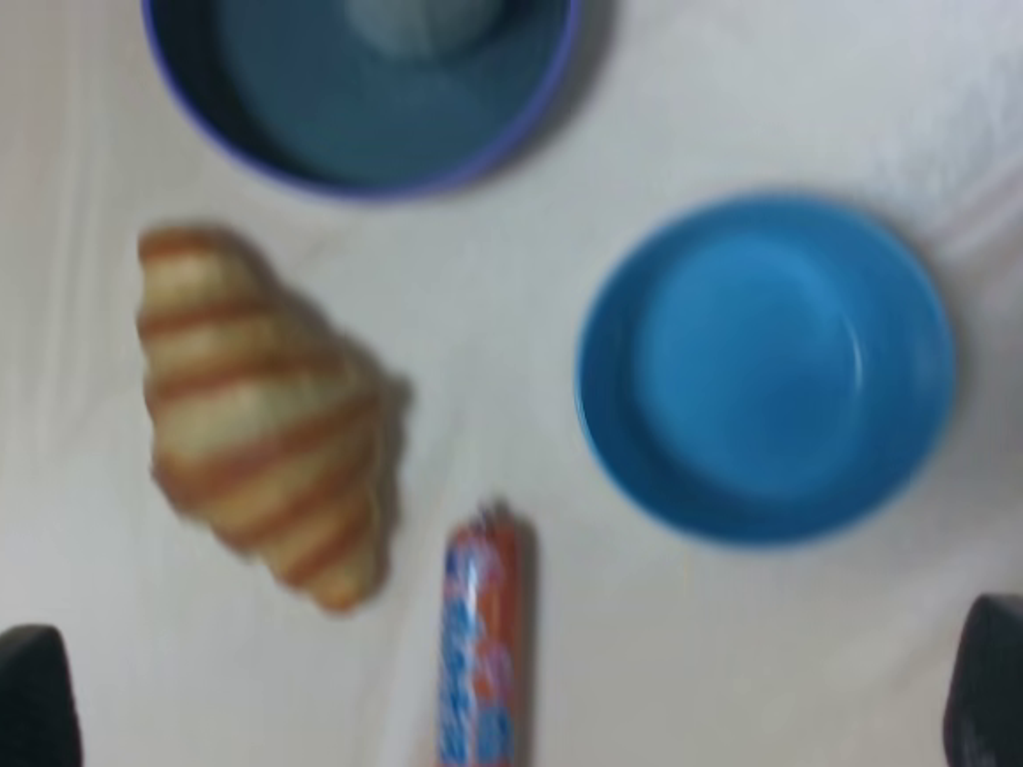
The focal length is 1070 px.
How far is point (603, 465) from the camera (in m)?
0.357
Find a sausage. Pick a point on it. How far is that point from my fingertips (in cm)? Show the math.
Where the fingertips would meet: pixel (496, 691), depth: about 12.4 cm
Sausage: pixel (479, 681), depth: about 37.3 cm
Ahead = object depth - fingertip depth = 37.3 - 12.4 = 24.9 cm
Right of the fingertips: about 0.1 cm
Down from the fingertips: about 5.7 cm
Straight-line distance = sqrt(ahead^2 + right^2 + down^2) = sqrt(24.9^2 + 0.1^2 + 5.7^2) = 25.5 cm
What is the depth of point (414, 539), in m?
0.400
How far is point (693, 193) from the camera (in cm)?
38.2
